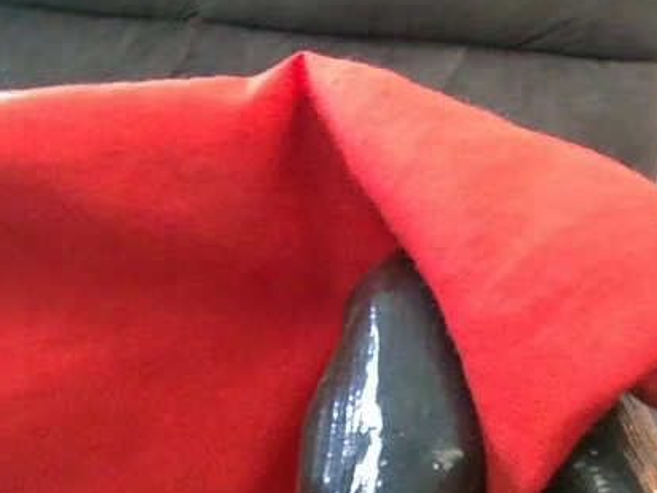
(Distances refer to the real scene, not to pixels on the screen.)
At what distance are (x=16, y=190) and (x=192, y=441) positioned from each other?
0.039 m

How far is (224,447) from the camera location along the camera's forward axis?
0.083 meters

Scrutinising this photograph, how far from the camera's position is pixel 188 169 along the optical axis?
0.287 feet

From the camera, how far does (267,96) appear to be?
8.9 cm

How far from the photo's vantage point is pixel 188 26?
101.7 cm

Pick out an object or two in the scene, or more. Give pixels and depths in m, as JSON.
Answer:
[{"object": "red fabric", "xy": [98, 316], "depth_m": 0.088}]

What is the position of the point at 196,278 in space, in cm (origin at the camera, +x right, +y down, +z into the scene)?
(-1.8, 0.4, 9.0)

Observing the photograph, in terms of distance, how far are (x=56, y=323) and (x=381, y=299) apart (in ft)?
0.161

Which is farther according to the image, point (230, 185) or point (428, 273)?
point (230, 185)

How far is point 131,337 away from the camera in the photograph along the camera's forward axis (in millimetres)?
88

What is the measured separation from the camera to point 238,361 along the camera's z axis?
8.8 cm

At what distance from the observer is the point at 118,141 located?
0.087 meters

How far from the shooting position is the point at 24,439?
0.081 metres

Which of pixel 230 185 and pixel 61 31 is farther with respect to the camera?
pixel 61 31

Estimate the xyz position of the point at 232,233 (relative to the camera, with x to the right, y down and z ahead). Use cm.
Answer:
(-1.3, -0.2, 9.0)

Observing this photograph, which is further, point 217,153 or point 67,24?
point 67,24
